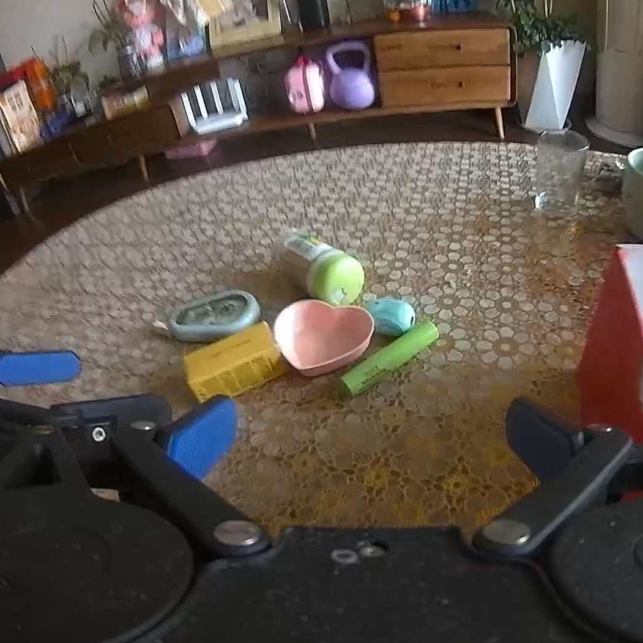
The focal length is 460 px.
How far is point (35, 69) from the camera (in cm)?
162.8
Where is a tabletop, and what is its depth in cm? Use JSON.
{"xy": [444, 221], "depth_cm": 45.8}
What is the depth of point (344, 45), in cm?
152.0
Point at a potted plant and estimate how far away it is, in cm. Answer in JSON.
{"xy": [550, 80], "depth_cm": 150.4}
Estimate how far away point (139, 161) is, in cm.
179.8
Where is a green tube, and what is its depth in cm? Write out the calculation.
Pixel: (388, 357)
Opposite edges: (343, 389), (437, 326)
Span in pixels = √((437 − 343)² + (389 − 326)²) = 113 px
Physical span ≈ 8.2 cm
Distance = focal length × physical span ÷ span in pixels = 460 × 8.2 ÷ 113 = 33.4 cm
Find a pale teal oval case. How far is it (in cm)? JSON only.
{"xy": [215, 314], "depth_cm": 37.3}
